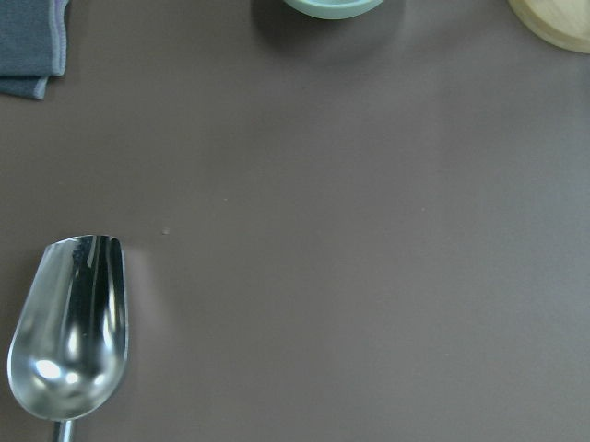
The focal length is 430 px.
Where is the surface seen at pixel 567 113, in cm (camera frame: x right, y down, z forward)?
(22.6, -8.9, 35.5)

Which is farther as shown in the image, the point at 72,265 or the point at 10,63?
the point at 10,63

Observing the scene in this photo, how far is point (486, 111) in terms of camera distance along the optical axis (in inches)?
14.16

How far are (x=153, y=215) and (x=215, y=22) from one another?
182 millimetres

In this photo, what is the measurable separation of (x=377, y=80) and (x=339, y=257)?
156mm

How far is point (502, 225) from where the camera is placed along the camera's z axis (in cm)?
35.3

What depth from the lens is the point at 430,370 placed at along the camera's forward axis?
35.0 centimetres

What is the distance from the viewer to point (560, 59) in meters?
0.358

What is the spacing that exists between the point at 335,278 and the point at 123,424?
222 millimetres

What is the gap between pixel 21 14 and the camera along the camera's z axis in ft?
1.253

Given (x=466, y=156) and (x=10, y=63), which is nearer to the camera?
(x=466, y=156)

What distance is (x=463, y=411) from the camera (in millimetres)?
346

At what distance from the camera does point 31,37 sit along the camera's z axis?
38.4 centimetres

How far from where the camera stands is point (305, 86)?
14.68 inches

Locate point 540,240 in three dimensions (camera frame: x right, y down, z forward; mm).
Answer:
(201, 17, 350)

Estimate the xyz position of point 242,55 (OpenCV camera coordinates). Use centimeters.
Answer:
(-4.7, -14.6, 37.9)

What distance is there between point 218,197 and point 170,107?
93 millimetres

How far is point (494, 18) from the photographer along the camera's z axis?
36.4 cm

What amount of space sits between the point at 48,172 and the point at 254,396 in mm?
271

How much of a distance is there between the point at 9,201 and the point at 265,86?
0.837ft
